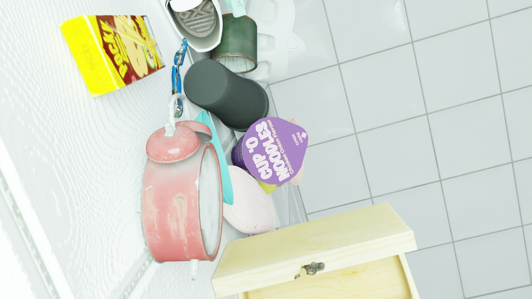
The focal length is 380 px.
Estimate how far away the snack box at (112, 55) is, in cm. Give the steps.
Edges: (74, 59), (150, 29)
True span across the view ≈ 7.8 cm
Apparent span = sqrt((150 - 74)^2 + (59 - 29)^2) = 82 px
Distance from the camera = focal length * true span / apparent span = 380 * 7.8 / 82 = 36.1 cm
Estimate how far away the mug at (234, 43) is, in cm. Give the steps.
Edges: (232, 13), (232, 71)
True span across the view ≈ 10.6 cm
Apparent span = 71 - 13 = 58 px
Distance from the camera = focal length * true span / apparent span = 380 * 10.6 / 58 = 69.4 cm
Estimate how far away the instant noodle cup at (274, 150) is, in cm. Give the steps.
Edges: (232, 152), (305, 151)
True span across the view ≈ 14.2 cm
Apparent span = sqrt((305 - 232)^2 + (152 - 151)^2) = 73 px
Distance from the camera = focal length * true span / apparent span = 380 * 14.2 / 73 = 73.9 cm
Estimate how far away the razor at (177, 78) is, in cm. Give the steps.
Edges: (183, 38), (177, 117)
True span across the view ≈ 11.0 cm
Apparent span = sqrt((183 - 177)^2 + (117 - 38)^2) = 79 px
Distance from the camera = focal length * true span / apparent span = 380 * 11.0 / 79 = 52.9 cm
